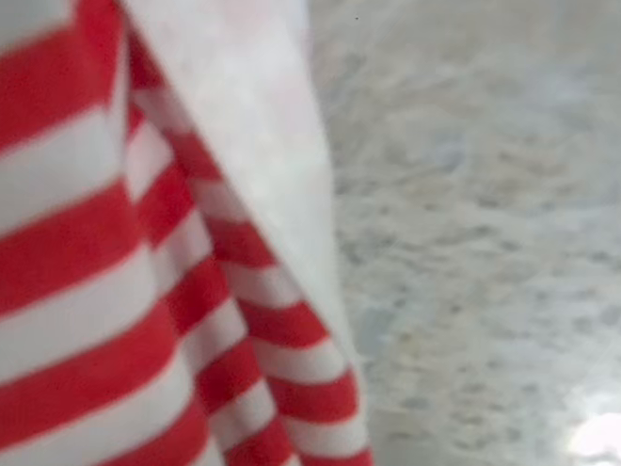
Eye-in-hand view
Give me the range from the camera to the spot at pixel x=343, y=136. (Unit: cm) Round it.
7 centimeters

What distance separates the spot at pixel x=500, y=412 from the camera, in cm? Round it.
8 centimeters

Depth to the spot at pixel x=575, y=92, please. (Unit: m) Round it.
0.07 meters

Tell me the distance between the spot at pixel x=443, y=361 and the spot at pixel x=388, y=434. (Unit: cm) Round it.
1 centimeter

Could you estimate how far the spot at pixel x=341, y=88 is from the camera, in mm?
71 millimeters

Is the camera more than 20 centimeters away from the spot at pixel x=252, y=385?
no

